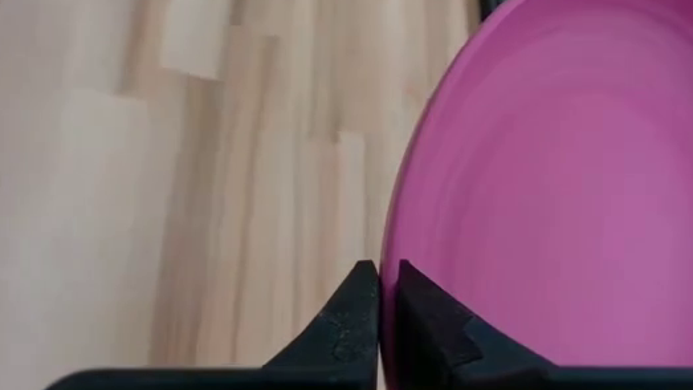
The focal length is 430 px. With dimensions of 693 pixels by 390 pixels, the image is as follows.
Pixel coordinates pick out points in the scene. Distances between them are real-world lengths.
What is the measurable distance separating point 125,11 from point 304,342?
312 millimetres

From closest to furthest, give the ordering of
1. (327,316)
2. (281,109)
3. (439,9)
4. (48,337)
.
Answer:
(327,316)
(48,337)
(281,109)
(439,9)

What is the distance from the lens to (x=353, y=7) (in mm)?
384

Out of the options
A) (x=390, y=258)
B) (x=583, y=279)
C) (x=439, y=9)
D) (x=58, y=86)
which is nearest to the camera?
(x=390, y=258)

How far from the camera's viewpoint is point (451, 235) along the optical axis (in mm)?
126

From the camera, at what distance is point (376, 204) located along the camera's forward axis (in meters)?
0.345

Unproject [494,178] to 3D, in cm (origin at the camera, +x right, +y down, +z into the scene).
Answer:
(4.6, -0.5, 13.2)

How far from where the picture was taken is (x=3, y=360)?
223mm

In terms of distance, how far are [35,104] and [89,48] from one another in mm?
50

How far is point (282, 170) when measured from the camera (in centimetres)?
31.8

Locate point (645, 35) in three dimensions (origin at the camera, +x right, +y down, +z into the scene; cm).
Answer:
(10.0, -5.3, 14.3)

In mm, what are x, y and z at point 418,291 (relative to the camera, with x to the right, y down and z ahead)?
(14, 19, 86)

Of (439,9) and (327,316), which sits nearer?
(327,316)

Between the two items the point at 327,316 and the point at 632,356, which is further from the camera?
the point at 632,356

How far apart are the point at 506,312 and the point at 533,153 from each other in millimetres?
51

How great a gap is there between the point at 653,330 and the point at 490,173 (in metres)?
0.091

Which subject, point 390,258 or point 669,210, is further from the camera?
point 669,210

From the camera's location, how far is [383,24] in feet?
1.293

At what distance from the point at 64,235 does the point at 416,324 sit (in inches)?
9.76

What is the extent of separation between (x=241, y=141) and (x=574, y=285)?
23.5 centimetres

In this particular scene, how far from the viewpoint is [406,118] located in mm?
379

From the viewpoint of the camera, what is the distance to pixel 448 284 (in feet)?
0.411

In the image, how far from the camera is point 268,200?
307mm
